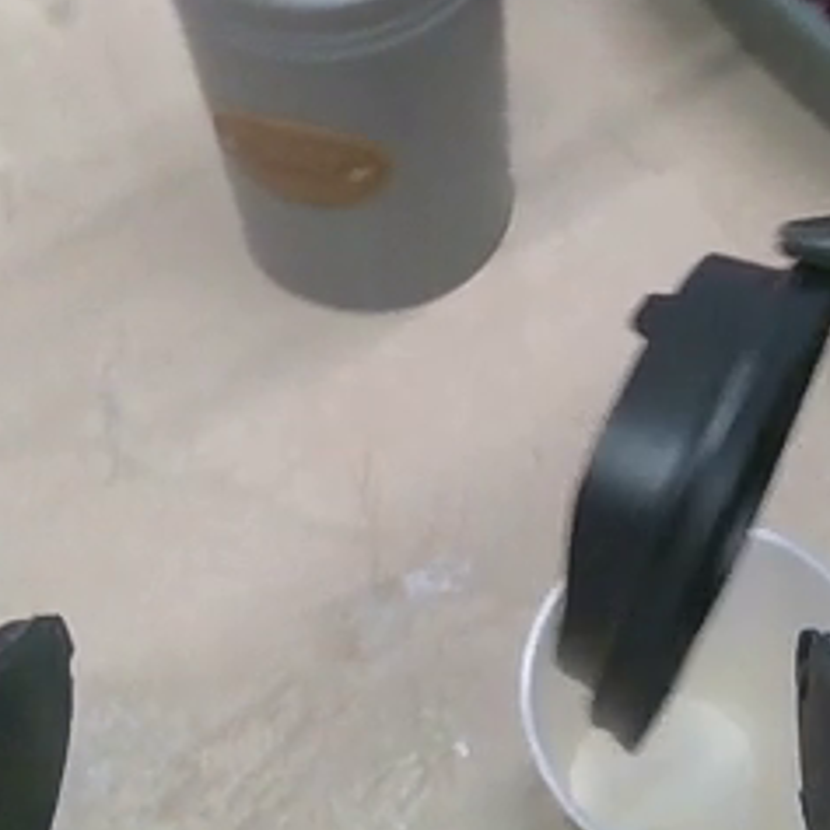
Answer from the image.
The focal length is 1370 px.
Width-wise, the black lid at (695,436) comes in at 2.4 cm.
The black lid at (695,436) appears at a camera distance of 19.5 cm.
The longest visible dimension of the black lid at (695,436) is 7.0 cm.
